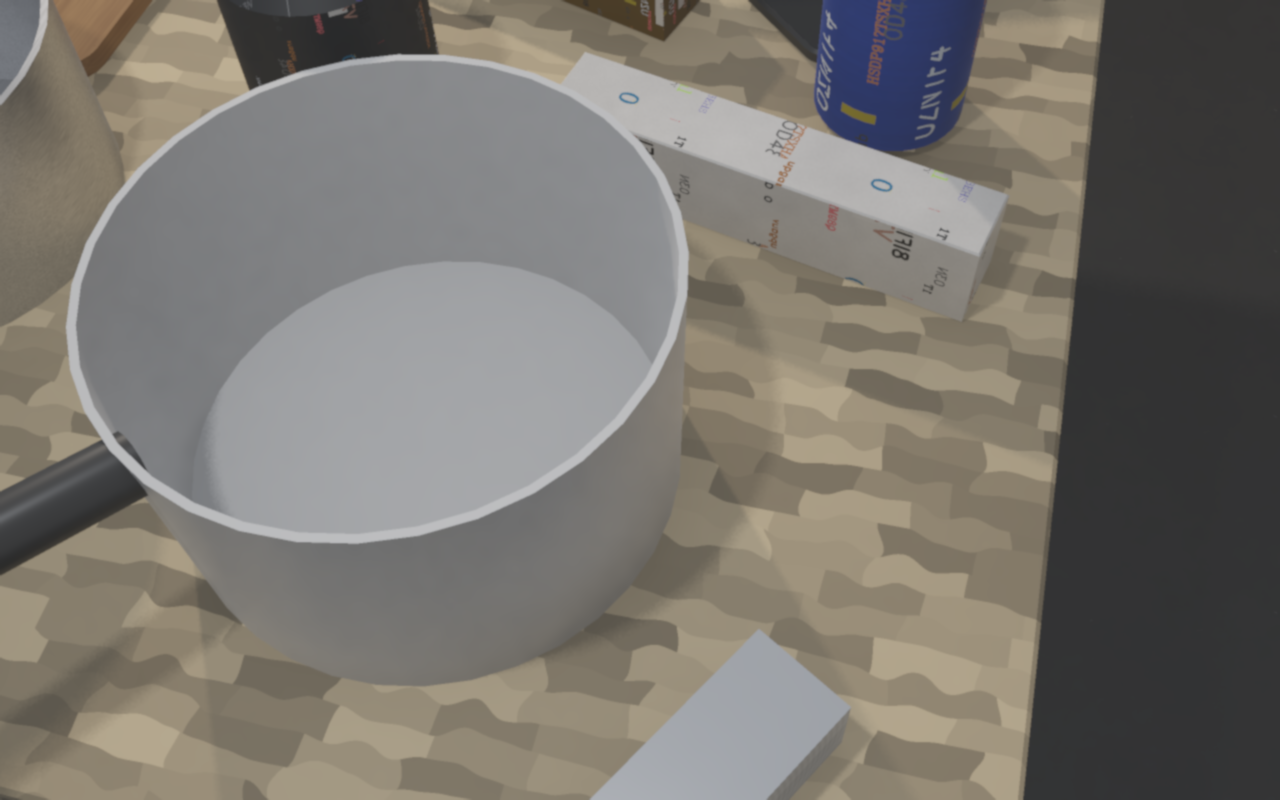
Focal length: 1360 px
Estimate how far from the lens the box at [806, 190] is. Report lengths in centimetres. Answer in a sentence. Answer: From the lens, the box at [806, 190] is about 54.8 cm away.
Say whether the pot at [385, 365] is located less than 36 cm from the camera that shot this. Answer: No
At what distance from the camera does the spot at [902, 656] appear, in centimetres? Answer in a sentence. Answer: The estimated depth of the spot at [902, 656] from the camera is 48.3 cm.
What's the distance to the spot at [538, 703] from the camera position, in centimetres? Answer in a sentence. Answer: In this image, the depth of the spot at [538, 703] is roughly 47.8 cm.
